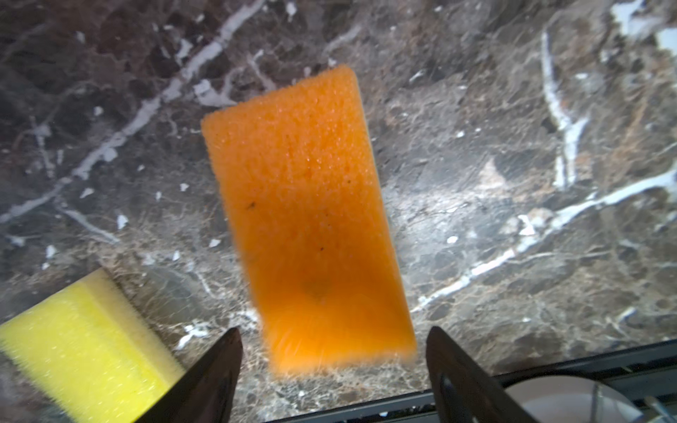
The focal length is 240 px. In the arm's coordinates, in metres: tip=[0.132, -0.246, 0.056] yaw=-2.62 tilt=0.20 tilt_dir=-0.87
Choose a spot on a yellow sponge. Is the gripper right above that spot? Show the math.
Yellow sponge: pixel (81, 342)
Where the gripper would land: (332, 272)
Gap right in the picture ≈ -0.145 m
Gap up in the picture ≈ -0.036 m
Picture right, in the arm's axes = (cos(yaw), sin(yaw)) = (cos(-2.62), sin(-2.62)) = (-0.867, -0.498)
Picture up, in the arm's axes = (-sin(yaw), cos(yaw)) = (0.498, -0.867)
Move = gap right × picture right + gap up × picture up = -0.145 × (-0.867, -0.498) + (-0.036) × (0.498, -0.867) = (0.108, 0.103) m
New position = tip + move = (0.132, -0.246) + (0.108, 0.103) = (0.240, -0.143) m
Length of the move = √(0.108² + 0.103²) = 0.149 m
Lined up (within 0.02 m)? 0.149 ≥ 0.02, so no
